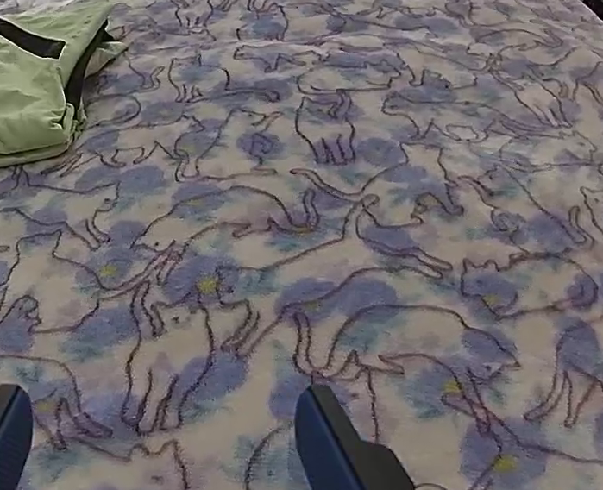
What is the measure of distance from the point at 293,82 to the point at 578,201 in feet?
1.01

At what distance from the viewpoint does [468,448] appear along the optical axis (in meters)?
0.27

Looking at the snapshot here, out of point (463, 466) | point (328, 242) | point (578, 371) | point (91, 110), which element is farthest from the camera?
point (91, 110)

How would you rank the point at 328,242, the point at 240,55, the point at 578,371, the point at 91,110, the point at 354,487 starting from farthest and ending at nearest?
the point at 240,55, the point at 91,110, the point at 328,242, the point at 578,371, the point at 354,487

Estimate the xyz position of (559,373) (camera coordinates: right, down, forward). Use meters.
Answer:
(0.169, 0.077, 0.302)

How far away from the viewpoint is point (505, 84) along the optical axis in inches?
21.38

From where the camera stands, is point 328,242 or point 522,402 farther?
point 328,242

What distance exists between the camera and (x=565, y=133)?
48.3 cm

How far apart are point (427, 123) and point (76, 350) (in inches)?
14.77

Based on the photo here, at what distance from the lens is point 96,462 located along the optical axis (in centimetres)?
25.3

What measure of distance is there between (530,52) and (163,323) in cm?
54.8

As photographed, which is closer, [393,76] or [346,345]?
[346,345]

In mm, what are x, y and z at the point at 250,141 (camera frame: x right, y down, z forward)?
(-45, -94, 476)

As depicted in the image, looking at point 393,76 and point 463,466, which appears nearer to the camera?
point 463,466

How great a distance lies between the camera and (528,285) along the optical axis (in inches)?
14.02

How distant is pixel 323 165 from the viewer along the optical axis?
0.45 m

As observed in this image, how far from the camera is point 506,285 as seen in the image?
1.168 ft

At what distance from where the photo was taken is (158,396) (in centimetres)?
28.7

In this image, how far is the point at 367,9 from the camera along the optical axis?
0.67 meters

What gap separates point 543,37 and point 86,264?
61.2cm

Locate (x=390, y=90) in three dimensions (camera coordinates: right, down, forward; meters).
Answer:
(0.097, -0.158, 0.530)

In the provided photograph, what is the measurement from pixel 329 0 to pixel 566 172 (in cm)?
41.7
